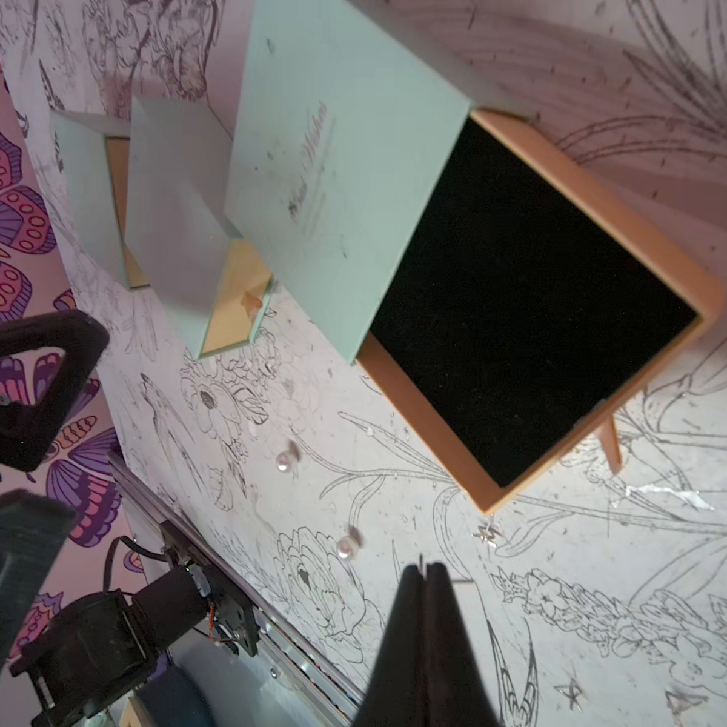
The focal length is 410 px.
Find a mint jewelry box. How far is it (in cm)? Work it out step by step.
Pixel: (471, 268)
Opposite edges: (243, 80), (615, 409)
Size in the image = √((615 − 243)² + (409 − 80)²) = 497 px
True size ≈ 15.8 cm
Distance from the camera = focal length × true size / size in the image = 410 × 15.8 / 497 = 13.0 cm
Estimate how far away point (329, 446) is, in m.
0.243
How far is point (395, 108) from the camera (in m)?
0.110
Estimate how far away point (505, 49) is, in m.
0.122
